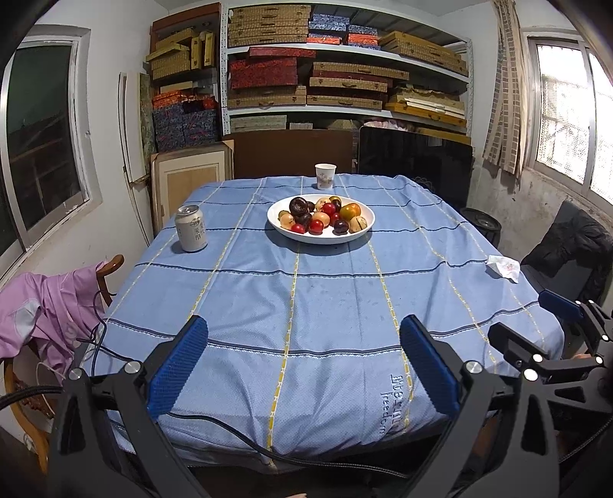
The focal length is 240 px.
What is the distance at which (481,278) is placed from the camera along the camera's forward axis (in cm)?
39.0

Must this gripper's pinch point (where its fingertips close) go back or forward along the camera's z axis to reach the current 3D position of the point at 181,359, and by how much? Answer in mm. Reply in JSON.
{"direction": "back", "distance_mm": 48}

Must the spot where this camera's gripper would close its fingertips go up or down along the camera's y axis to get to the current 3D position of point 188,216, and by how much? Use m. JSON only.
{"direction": "up", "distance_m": 0.109}

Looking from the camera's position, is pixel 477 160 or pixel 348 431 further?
pixel 477 160

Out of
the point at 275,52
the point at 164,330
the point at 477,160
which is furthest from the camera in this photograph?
the point at 477,160

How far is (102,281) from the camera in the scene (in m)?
0.552

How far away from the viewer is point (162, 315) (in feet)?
1.060

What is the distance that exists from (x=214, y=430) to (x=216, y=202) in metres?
0.658

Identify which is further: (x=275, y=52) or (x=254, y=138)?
(x=254, y=138)

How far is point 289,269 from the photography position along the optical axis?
0.434m

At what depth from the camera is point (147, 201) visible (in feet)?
4.916

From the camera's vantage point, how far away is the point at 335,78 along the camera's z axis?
1.244m

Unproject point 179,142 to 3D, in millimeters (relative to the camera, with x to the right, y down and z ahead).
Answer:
(-936, -836, 1476)

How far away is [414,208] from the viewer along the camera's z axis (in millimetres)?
651

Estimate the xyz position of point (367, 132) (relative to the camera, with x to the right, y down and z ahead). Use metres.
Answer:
(0.435, -0.798, 1.384)

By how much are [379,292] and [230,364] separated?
260 millimetres

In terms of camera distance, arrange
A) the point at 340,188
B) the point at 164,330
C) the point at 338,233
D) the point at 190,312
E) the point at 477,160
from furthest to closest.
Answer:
the point at 477,160
the point at 340,188
the point at 338,233
the point at 190,312
the point at 164,330

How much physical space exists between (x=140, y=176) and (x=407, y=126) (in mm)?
2048

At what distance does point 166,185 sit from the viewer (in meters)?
1.460

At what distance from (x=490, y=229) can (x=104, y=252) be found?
2.513 meters

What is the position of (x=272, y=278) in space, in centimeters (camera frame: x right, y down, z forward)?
(-5.2, 4.6, 41.0)

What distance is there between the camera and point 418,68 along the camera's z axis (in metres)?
1.226

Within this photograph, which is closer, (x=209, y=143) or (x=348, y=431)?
(x=348, y=431)

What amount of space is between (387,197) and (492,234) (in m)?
1.159

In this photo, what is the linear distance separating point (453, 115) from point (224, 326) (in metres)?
2.013

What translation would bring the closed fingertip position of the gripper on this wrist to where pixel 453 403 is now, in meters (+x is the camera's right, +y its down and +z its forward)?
(0.050, 0.015, -0.076)

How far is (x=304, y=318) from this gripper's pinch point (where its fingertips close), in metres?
0.214
